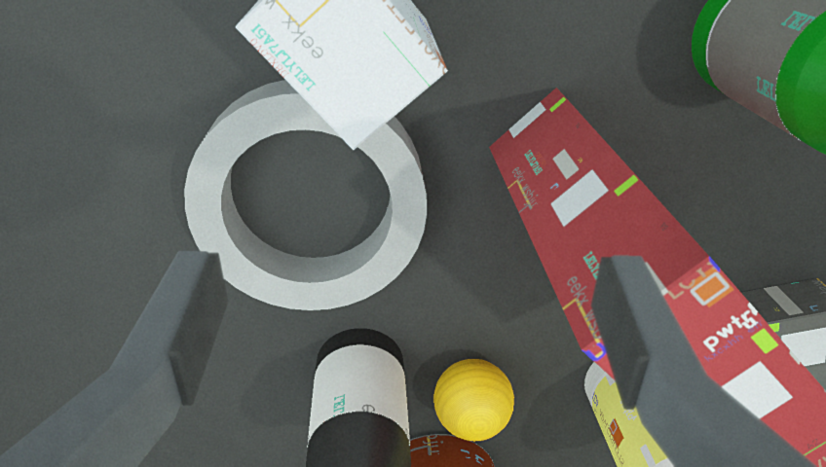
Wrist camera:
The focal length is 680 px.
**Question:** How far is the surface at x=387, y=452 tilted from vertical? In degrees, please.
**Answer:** 27

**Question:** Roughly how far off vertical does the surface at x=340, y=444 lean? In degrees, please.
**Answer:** 27

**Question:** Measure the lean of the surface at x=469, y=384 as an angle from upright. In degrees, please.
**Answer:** 27

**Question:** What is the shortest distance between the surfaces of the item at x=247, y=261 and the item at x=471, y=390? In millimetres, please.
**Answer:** 66

